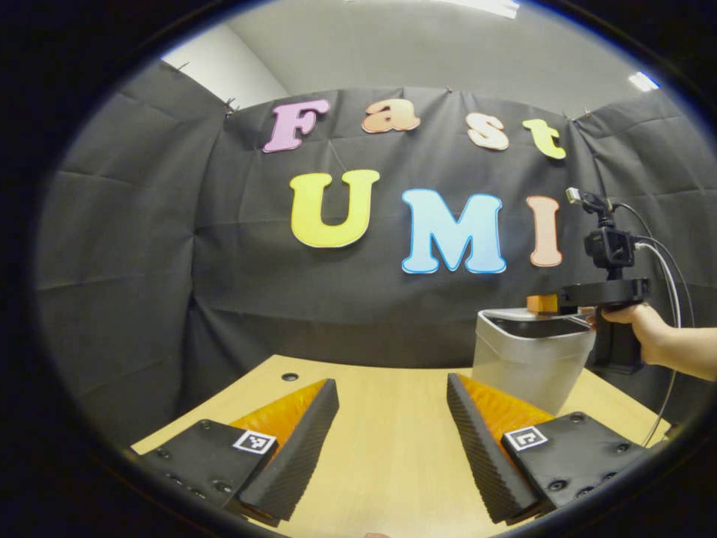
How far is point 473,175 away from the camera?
81.7 cm

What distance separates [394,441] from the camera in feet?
1.40

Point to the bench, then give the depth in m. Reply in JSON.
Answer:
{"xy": [375, 448], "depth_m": 0.405}

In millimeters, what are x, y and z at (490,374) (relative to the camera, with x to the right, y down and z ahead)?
(267, 250, 394)

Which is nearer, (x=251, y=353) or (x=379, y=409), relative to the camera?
(x=379, y=409)

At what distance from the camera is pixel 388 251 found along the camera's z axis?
2.793 feet

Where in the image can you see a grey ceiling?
[397, 45]

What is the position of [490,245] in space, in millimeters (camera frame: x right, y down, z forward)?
(489, -104, 793)

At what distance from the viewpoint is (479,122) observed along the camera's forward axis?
31.86 inches

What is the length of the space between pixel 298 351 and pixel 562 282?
3.882 feet

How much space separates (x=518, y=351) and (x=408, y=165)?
2.745 feet

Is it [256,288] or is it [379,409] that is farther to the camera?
[256,288]

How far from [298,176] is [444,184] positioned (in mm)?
594

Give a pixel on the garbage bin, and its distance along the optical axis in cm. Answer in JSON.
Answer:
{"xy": [530, 366], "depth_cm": 31.4}

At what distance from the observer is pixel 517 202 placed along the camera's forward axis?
2.553 feet

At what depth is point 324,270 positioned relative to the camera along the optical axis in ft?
2.93

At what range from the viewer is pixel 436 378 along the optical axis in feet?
2.45

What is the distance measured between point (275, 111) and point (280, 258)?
0.92 metres

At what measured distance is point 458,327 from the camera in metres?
0.81
